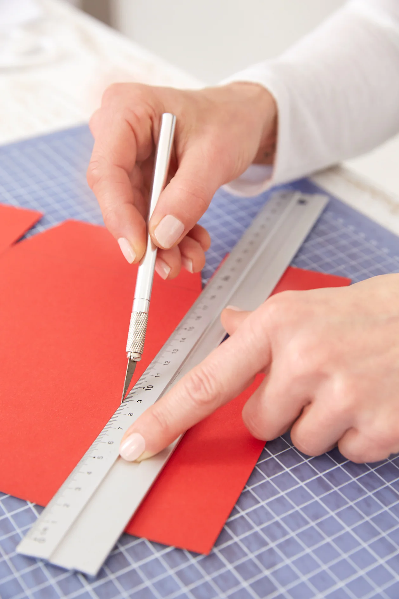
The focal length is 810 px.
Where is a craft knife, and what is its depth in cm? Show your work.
Pixel: (150, 254)
Opposite edges: (121, 400), (167, 112)
Size in pixels = √((167 − 121)² + (400 − 112)²) = 292 px
Real size ≈ 15.1 cm
Depth = focal length × real size ÷ size in pixels = 810 × 15.1 ÷ 292 = 41.9 cm
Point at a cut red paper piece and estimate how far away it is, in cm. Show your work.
Pixel: (210, 463)
Opposite edges: (165, 542), (318, 273)
Size in pixels = √((318 − 165)² + (542 − 273)²) = 309 px
Real size ≈ 13.7 cm
Depth = focal length × real size ÷ size in pixels = 810 × 13.7 ÷ 309 = 35.9 cm
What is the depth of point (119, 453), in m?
0.36
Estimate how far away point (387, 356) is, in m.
0.36
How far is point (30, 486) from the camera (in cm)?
35.5
